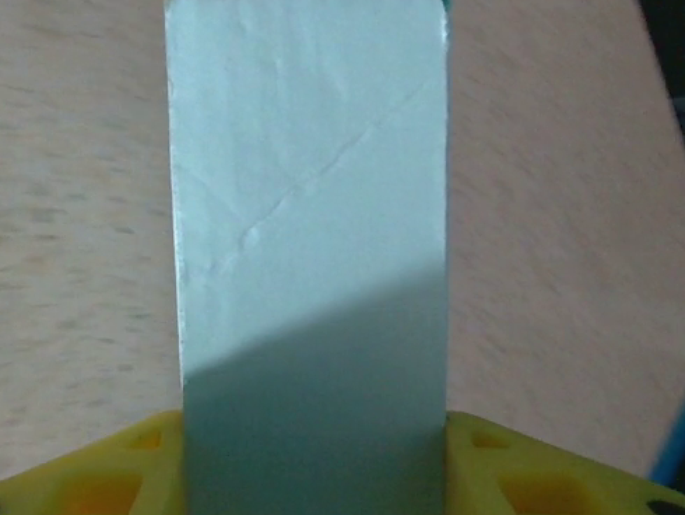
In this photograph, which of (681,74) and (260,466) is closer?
(260,466)

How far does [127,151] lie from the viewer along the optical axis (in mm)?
193

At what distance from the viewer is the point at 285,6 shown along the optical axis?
2.92 inches

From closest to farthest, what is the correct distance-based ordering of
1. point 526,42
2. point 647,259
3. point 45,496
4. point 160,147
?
point 45,496 → point 160,147 → point 526,42 → point 647,259

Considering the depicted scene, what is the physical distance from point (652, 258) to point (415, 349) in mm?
425

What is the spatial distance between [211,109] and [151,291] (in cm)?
14.6

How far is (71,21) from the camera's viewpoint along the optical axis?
0.176 m

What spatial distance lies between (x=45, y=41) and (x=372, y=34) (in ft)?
0.480

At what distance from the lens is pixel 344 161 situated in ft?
0.255

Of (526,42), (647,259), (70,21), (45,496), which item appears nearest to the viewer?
(45,496)

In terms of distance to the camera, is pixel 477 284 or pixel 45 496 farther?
pixel 477 284

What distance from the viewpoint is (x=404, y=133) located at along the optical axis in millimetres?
78

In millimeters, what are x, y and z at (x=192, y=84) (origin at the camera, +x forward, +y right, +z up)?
(75, -21, 24)

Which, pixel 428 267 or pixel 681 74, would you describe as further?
pixel 681 74

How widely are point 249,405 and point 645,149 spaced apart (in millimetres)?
415

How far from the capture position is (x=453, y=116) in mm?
288

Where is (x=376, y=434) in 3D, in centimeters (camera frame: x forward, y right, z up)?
(8.3, 0.5, -2.6)

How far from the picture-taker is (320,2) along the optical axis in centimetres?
7.5

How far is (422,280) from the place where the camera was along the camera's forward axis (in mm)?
81

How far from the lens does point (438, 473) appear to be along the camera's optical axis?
8.3 cm

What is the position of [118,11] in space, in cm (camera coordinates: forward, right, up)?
(18.4, -7.9, 8.6)

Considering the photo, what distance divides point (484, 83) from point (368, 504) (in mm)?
262

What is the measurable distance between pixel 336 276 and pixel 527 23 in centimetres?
28.9
